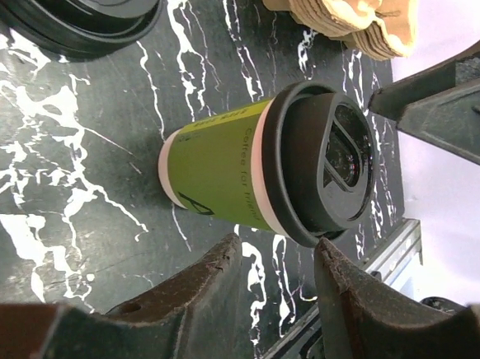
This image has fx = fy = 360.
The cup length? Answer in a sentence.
The true length of the cup, not its pixel size, is 122 millimetres.
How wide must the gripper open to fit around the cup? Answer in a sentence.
The cup is roughly 76 millimetres across.
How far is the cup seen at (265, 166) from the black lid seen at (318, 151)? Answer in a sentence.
Taking depth into account, the cup seen at (265, 166) and the black lid seen at (318, 151) are 26 millimetres apart.
